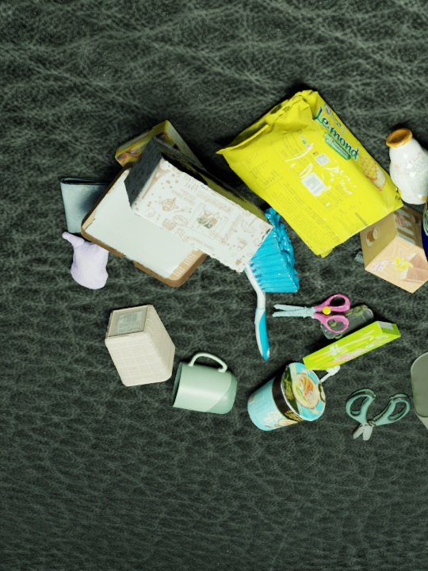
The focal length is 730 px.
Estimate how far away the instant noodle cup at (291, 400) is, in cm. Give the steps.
Edges: (248, 400), (325, 400)
Physical size parallel to the image plane ≈ 14.6 cm
Size in the image = 325 - 248 = 77 px
Distance from the camera = focal length × physical size / size in the image = 730 × 14.6 / 77 = 138.4 cm
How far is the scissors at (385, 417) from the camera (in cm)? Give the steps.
Edges: (345, 409), (410, 409)
Physical size parallel to the image plane ≈ 13.2 cm
Size in the image = 410 - 345 = 65 px
Distance from the camera = focal length × physical size / size in the image = 730 × 13.2 / 65 = 148.2 cm
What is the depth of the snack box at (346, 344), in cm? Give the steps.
Edges: (306, 367), (396, 325)
Physical size parallel to the image plane ≈ 17.4 cm
Size in the image = √((396 - 306)² + (367 - 325)²) = 99 px
Distance from the camera = focal length × physical size / size in the image = 730 × 17.4 / 99 = 128.3 cm
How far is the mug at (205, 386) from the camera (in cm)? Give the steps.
Edges: (173, 383), (237, 383)
Physical size parallel to the image plane ≈ 11.7 cm
Size in the image = 237 - 173 = 64 px
Distance from the camera = focal length × physical size / size in the image = 730 × 11.7 / 64 = 133.5 cm
